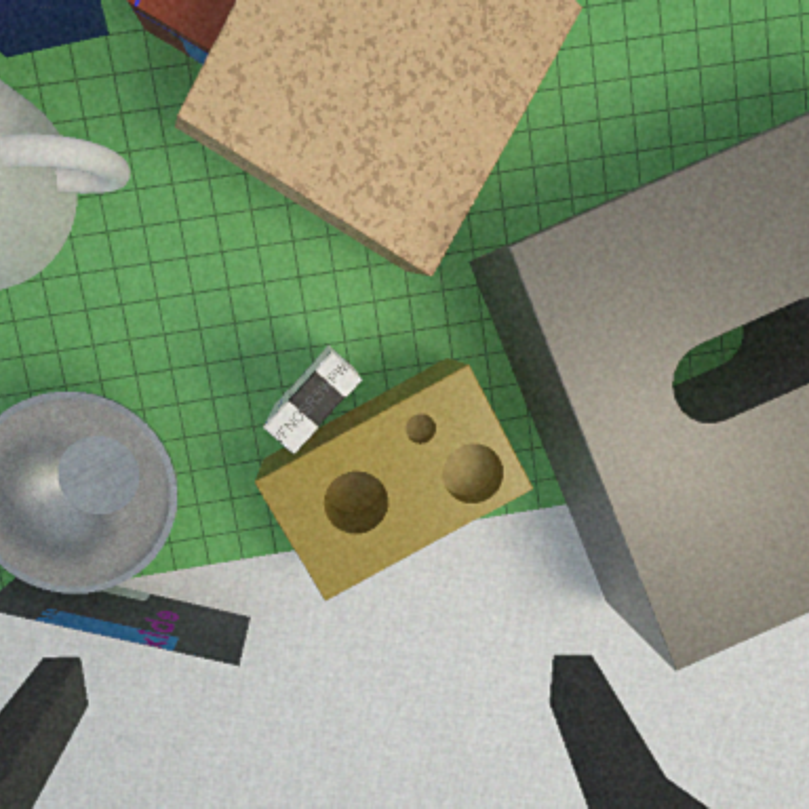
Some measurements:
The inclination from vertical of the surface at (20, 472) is 40°.
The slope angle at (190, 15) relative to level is 0°.
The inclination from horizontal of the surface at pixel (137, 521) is 46°.
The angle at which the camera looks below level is 80°.
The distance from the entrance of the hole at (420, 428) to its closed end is 1 centimetre.
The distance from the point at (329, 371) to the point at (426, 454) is 5 centimetres.
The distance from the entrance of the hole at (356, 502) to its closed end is 3 centimetres.
